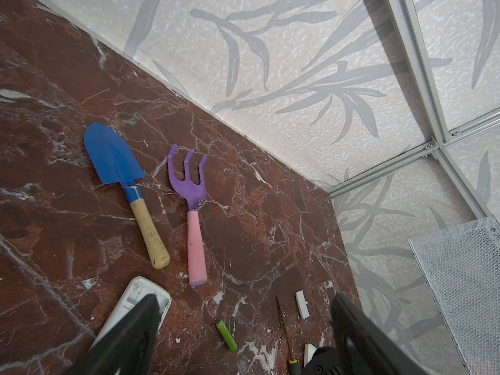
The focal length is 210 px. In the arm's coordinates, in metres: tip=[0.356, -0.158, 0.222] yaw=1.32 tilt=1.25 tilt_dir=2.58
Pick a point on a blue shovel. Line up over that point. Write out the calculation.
Blue shovel: at (110, 152)
Where the gripper would land: (101, 339)
Gap right in the picture: about -0.066 m (measured in the arm's xy plane; from this camera angle, the point appears right of the landing spot)
Gap up in the picture: about 0.195 m
Picture right, in the arm's axes = (cos(yaw), sin(yaw)) = (cos(1.32), sin(1.32)) = (0.248, 0.969)
Picture up, in the arm's axes = (-sin(yaw), cos(yaw)) = (-0.969, 0.248)
Move = gap right * picture right + gap up * picture up = -0.066 * (0.248, 0.969) + 0.195 * (-0.969, 0.248) = (-0.205, -0.016) m
Target = tip + move = (0.356, -0.158) + (-0.205, -0.016) = (0.151, -0.174) m
Length of the move = sqrt((-0.205)^2 + (-0.016)^2) = 0.206 m
Lined up before the move (within 0.02 m)? 0.206 >= 0.02, so no
